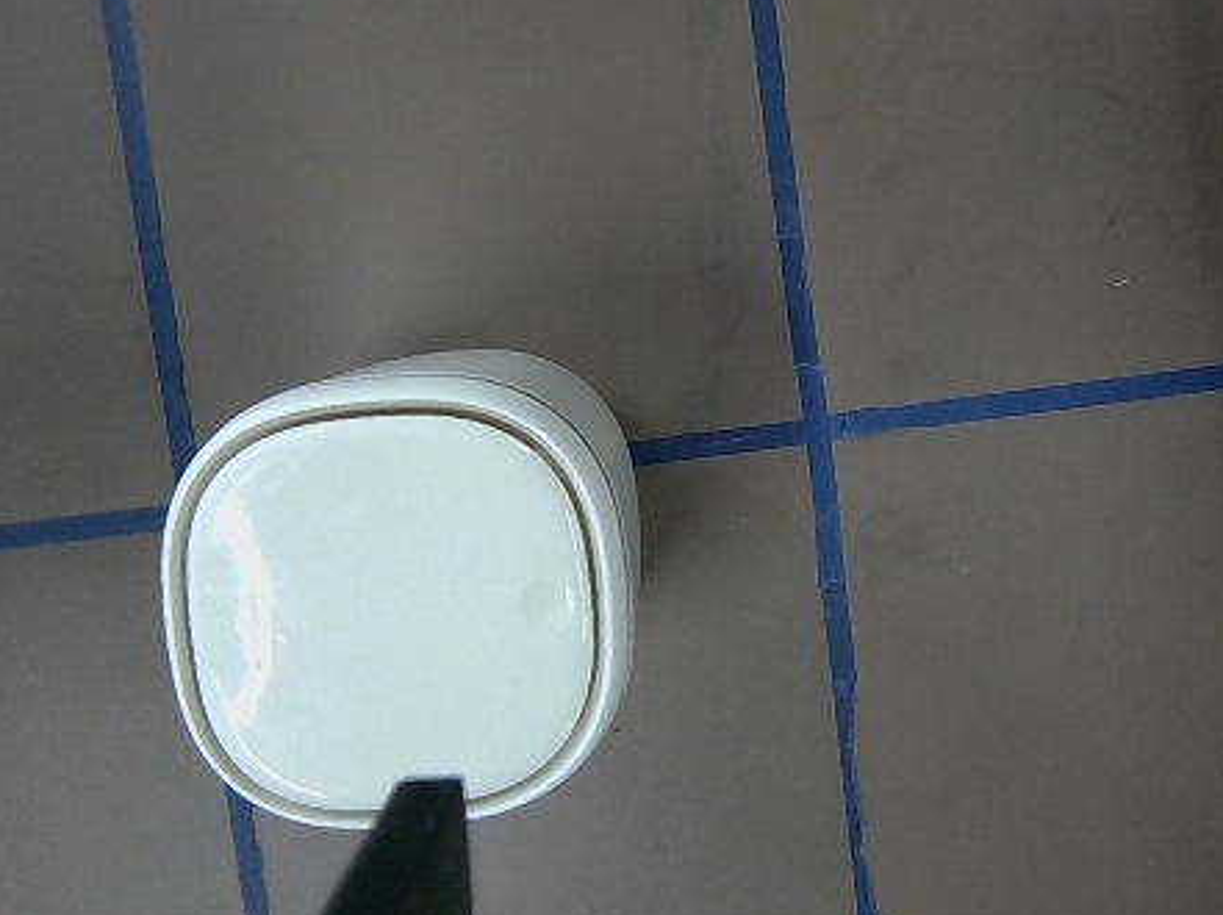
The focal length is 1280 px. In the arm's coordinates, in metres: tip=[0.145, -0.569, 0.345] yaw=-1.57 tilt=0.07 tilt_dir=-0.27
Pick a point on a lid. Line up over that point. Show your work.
Lid: at (389, 583)
Going straight down, the gripper lands at: (773, 461)
Gap right in the image ≈ -0.114 m
Gap up in the image ≈ -0.016 m
Image right, in the arm's axes = (cos(yaw), sin(yaw)) = (cos(-1.57), sin(-1.57)) = (0.001, -1.000)
Image up, in the arm's axes = (-sin(yaw), cos(yaw)) = (1.000, 0.001)
Move = gap right × image right + gap up × image up = -0.114 × (0.001, -1.000) + (-0.016) × (1.000, 0.001) = (-0.016, 0.114) m
New position = tip + move = (0.145, -0.569) + (-0.016, 0.114) = (0.129, -0.455) m
Distance to move = √((-0.016)² + 0.114²) = 0.115 m
Lined up before moving (within 0.02 m)? 0.115 ≥ 0.02, so no
